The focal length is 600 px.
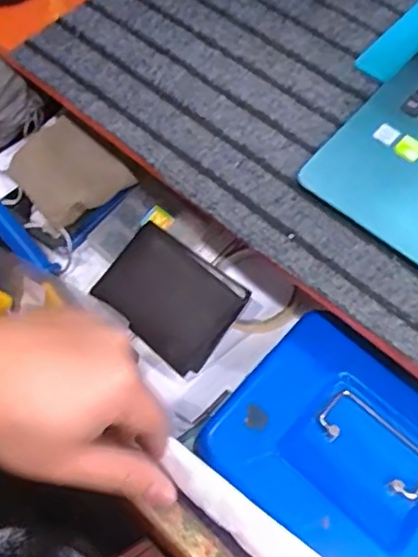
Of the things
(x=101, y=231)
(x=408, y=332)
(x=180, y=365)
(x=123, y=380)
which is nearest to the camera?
(x=123, y=380)

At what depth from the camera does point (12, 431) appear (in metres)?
0.297

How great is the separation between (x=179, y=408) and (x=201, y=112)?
25.0 cm

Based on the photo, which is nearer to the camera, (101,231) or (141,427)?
(141,427)

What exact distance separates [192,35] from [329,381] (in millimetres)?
321

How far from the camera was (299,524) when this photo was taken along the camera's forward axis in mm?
401

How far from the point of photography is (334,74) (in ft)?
1.660

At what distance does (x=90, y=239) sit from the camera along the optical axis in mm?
594

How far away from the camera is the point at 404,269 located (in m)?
0.422

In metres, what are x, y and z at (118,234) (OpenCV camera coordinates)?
(-0.092, -0.045, 0.603)

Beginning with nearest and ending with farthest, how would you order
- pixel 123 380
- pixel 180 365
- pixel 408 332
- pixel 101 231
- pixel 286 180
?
1. pixel 123 380
2. pixel 408 332
3. pixel 286 180
4. pixel 180 365
5. pixel 101 231

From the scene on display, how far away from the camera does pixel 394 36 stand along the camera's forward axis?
1.712ft

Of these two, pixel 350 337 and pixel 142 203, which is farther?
pixel 142 203

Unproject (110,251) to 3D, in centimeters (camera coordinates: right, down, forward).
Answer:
(-10.0, -2.7, 60.3)

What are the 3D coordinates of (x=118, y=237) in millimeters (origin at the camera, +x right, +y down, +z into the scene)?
(-92, -41, 603)

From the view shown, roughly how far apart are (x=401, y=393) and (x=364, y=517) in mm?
92

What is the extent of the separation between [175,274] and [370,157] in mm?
198

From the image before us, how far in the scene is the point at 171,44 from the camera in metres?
0.522

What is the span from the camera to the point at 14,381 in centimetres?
29.6

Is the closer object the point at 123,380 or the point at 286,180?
the point at 123,380

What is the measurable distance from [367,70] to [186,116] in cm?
16.0

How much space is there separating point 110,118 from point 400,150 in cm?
22.7

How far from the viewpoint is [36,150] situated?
0.591m
